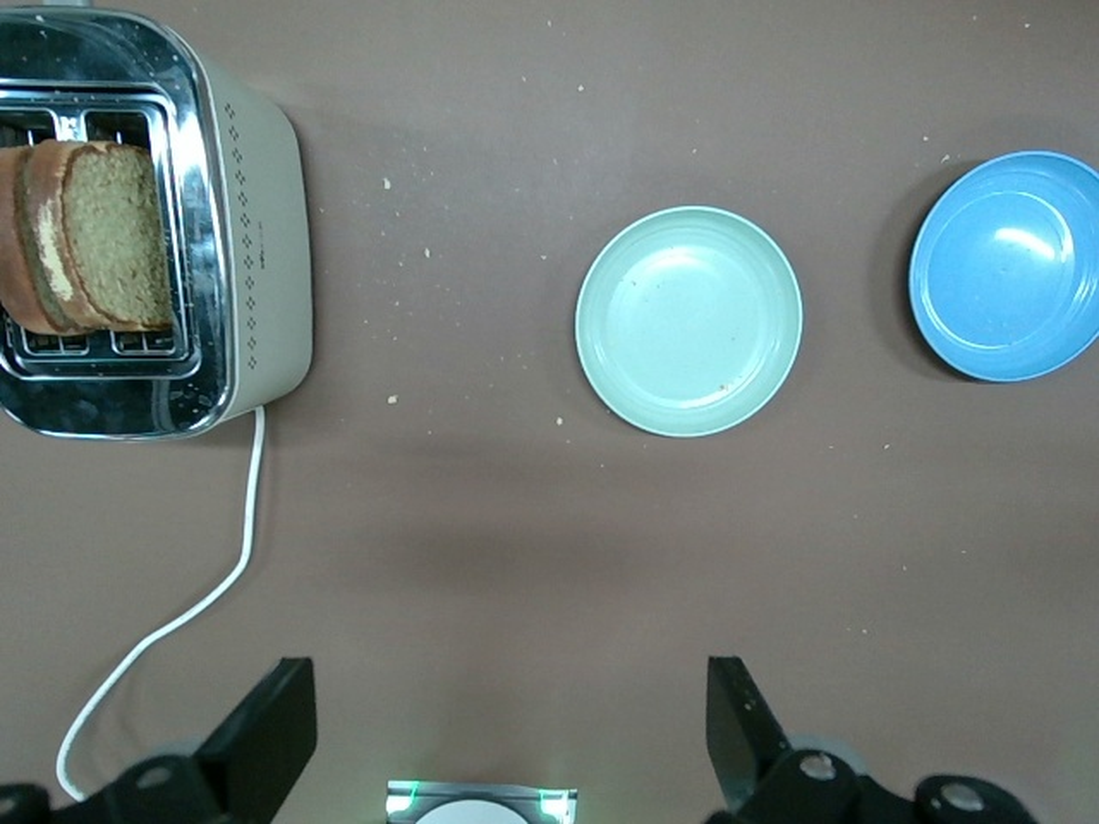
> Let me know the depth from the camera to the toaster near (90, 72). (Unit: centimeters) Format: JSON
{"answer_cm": 37.3}
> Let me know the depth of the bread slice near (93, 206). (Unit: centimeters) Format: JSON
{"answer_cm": 36.7}
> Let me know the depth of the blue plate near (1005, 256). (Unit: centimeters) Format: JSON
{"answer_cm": 59.4}
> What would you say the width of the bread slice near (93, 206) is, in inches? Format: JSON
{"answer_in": 2.7}
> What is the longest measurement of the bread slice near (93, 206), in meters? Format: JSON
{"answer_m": 0.101}
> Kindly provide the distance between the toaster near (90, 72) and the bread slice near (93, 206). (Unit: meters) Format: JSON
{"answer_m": 0.078}
